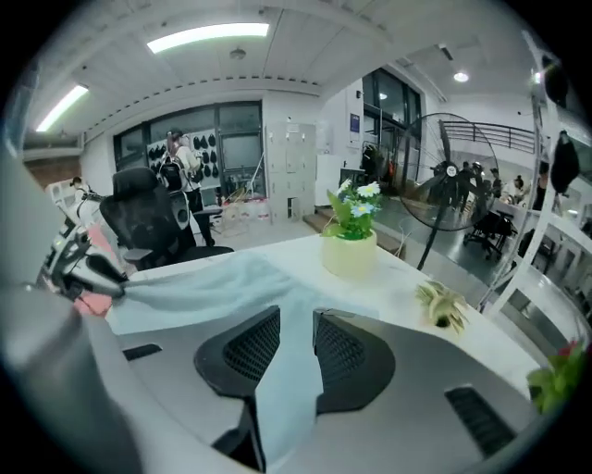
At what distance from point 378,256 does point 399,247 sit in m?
1.48

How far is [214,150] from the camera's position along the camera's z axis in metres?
2.35

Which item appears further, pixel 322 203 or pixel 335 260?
pixel 322 203

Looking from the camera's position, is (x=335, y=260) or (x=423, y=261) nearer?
(x=335, y=260)

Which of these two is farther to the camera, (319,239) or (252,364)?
(319,239)

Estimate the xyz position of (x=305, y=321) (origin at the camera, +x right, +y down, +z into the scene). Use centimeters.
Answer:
(1.3, 11.9, 18.8)

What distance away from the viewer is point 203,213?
879 mm

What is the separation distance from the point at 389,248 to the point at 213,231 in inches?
110.80

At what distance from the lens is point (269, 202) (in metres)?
2.49

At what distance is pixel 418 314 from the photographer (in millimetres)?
172

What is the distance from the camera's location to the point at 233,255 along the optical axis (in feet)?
1.13

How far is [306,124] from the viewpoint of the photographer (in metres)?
2.06

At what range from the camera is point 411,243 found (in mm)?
1407

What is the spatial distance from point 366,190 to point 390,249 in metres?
1.53

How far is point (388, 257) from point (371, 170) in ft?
11.77

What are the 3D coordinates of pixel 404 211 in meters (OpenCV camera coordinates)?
(2.280, -0.610, 2.496)

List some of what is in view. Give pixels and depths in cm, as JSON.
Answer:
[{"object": "towel", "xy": [214, 283], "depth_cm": 25.3}]

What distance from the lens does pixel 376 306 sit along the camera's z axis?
0.658 ft
